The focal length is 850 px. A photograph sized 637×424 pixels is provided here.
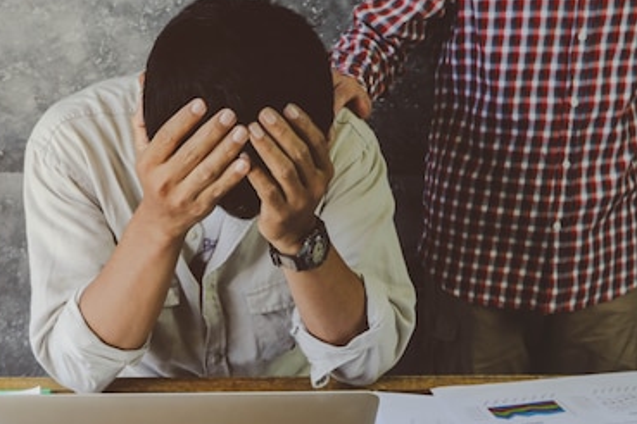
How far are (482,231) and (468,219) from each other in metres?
0.04

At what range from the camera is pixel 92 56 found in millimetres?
2020

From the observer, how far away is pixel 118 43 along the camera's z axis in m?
2.02

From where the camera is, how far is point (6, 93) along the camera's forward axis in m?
2.03

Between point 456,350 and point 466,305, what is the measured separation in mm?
122

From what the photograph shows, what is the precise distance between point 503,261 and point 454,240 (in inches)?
4.4

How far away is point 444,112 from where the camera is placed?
189 centimetres

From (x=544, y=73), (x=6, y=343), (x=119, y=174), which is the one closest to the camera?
(x=119, y=174)

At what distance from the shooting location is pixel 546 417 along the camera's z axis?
45.4 inches

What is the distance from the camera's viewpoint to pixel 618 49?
5.82ft

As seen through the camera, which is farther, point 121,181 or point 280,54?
point 121,181

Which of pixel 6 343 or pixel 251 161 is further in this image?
pixel 6 343

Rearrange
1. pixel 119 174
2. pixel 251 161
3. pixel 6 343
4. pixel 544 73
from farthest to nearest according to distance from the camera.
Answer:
pixel 6 343, pixel 544 73, pixel 119 174, pixel 251 161

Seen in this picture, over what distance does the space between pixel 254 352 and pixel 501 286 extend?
0.67 m

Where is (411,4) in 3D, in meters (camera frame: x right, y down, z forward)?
(0.19, -0.43, 1.80)

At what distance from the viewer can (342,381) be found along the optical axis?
126 cm

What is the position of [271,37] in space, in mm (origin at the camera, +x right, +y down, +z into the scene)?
(-61, -226, 1113)

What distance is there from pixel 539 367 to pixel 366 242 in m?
0.86

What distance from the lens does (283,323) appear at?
57.1 inches

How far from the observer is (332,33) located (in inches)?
80.7

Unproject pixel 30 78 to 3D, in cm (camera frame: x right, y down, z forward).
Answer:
(-70, -32, 202)

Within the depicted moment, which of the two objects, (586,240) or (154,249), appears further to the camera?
(586,240)

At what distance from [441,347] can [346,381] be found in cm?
82
